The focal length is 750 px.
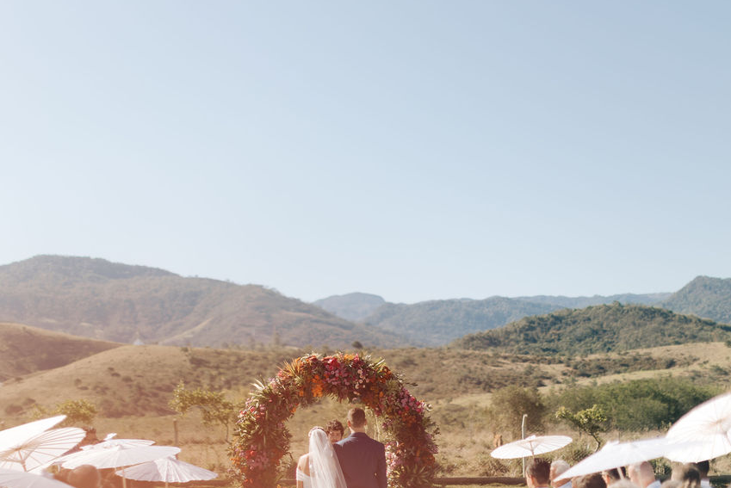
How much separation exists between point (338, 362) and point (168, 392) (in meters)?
50.7

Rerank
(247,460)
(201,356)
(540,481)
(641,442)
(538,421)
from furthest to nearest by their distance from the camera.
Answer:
(201,356) > (538,421) > (247,460) > (540,481) > (641,442)

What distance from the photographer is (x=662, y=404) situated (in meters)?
40.0

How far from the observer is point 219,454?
31.8 m

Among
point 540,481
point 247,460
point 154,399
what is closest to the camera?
point 540,481

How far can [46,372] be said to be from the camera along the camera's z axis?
66125mm

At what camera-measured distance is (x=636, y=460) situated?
4.96m

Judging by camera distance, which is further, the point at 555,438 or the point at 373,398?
the point at 373,398

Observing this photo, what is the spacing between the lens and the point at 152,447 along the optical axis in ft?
20.3

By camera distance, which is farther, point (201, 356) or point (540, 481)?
point (201, 356)

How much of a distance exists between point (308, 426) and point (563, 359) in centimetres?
4720

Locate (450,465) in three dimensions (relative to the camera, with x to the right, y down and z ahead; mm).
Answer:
(2905, 7573, 25642)

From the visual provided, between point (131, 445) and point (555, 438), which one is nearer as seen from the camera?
point (131, 445)

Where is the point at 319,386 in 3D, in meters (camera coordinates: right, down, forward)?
(-0.66, 2.07, 10.76)

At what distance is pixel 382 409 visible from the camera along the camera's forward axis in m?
10.8

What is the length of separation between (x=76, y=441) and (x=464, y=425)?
3783 cm

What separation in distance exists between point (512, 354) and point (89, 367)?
42665 millimetres

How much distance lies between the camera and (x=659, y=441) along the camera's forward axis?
547 centimetres

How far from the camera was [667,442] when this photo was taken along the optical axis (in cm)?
536

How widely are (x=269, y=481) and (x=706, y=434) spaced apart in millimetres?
6706

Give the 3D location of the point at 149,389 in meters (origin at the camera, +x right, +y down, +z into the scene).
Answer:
(-16.96, 11.44, 58.06)

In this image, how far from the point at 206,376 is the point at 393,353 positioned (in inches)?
725

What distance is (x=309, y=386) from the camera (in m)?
10.8
